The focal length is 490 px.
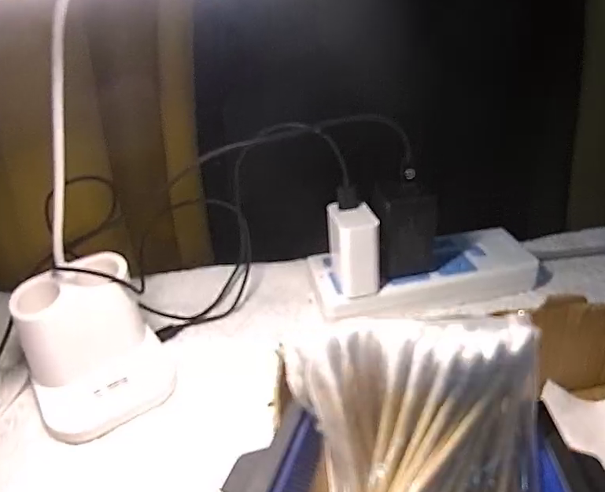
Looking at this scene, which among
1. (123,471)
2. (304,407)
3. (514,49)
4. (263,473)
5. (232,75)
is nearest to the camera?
(263,473)

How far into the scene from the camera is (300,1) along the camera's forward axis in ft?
2.20

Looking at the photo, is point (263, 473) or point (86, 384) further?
point (86, 384)

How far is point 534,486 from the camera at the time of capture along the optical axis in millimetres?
87

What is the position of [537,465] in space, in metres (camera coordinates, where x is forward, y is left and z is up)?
(0.088, -0.050, -0.048)

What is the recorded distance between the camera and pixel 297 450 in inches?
3.69

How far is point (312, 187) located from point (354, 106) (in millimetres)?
152

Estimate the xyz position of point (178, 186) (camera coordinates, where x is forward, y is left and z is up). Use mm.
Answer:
(520, 138, 66)

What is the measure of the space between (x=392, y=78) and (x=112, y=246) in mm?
527

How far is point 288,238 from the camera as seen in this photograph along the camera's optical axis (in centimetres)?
83.9

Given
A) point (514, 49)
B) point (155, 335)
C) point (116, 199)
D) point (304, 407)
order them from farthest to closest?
point (514, 49)
point (116, 199)
point (155, 335)
point (304, 407)

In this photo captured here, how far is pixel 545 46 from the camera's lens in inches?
32.52

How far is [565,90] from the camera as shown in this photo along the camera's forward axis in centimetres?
85.8

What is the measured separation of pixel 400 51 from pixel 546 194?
0.50 meters

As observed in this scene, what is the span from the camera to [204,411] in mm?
293

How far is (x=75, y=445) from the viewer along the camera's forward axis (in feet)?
0.88

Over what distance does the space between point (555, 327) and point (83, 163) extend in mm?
423

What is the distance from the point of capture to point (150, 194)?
1.694 ft

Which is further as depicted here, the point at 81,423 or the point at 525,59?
the point at 525,59

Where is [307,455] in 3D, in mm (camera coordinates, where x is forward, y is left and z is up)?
(98, 0, -45)

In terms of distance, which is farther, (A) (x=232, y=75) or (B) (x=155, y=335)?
(A) (x=232, y=75)

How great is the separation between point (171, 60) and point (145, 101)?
50 millimetres

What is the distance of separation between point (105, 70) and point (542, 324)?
1.458 ft
